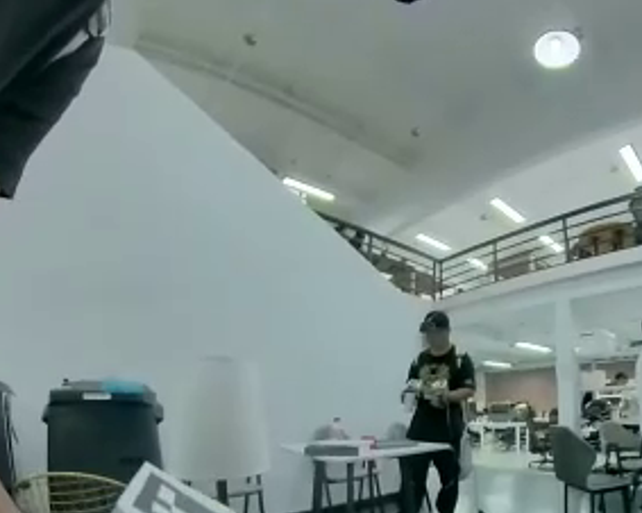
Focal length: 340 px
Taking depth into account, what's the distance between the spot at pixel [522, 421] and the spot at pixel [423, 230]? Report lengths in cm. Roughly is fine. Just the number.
519
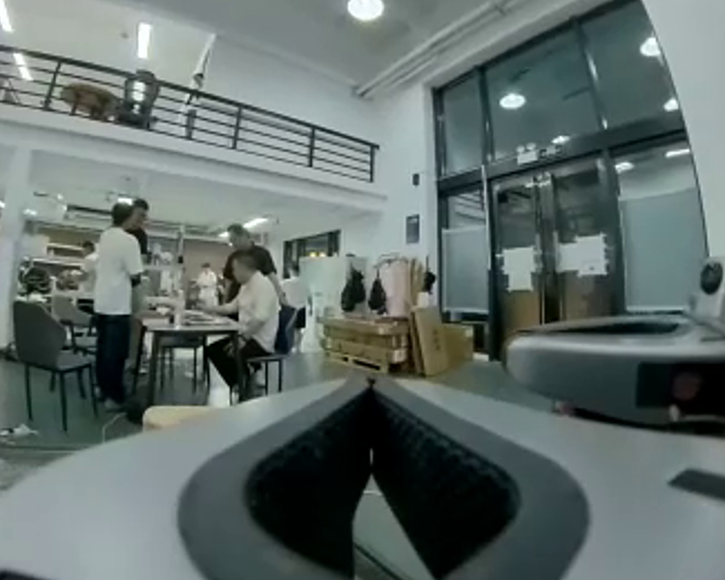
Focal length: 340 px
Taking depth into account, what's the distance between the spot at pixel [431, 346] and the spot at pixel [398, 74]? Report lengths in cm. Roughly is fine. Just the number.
444
